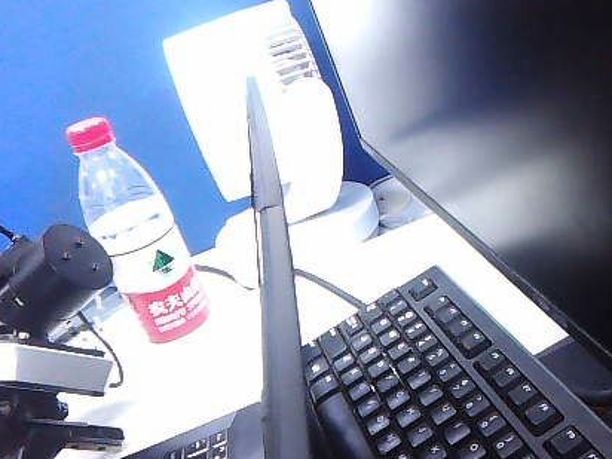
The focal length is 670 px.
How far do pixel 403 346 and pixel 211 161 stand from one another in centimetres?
37.2

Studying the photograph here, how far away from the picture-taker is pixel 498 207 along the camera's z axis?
11.61 inches

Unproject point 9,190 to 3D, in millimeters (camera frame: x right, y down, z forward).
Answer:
(-362, -48, 867)

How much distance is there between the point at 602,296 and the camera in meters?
0.226

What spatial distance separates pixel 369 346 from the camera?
1.621ft

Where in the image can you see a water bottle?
(140, 235)

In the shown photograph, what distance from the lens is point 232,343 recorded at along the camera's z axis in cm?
60.1

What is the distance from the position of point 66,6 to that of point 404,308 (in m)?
0.534

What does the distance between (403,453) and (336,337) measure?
14.5 centimetres

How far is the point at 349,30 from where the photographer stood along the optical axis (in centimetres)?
43.8

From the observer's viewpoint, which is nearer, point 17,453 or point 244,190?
point 17,453

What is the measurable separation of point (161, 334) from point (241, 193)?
24.9 cm

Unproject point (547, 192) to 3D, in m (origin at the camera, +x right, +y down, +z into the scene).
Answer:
(0.087, -0.013, 0.236)

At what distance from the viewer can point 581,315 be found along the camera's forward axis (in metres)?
0.251

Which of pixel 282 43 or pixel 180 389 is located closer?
pixel 180 389

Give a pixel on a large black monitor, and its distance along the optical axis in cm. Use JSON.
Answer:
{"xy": [591, 137], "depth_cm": 19.0}

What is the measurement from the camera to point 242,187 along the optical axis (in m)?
0.774

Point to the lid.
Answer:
(268, 317)

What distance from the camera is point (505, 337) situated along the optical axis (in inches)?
16.86

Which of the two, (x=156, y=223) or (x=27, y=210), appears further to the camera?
(x=27, y=210)

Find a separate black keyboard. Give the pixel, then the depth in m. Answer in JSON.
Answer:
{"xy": [487, 433], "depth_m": 0.366}
